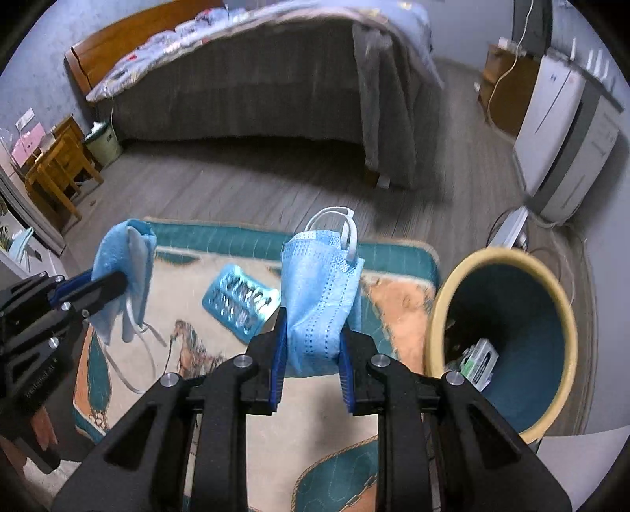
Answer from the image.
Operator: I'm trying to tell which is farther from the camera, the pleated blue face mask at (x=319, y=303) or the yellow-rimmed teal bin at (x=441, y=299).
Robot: yellow-rimmed teal bin
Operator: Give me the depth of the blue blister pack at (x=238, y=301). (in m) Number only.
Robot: 0.278
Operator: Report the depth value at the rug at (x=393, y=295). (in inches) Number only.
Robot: 10.4
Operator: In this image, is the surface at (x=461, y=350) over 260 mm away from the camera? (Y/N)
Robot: Y
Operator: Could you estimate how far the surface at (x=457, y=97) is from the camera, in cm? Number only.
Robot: 112.8
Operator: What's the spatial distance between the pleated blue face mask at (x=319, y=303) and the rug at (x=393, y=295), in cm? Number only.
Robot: 17.7
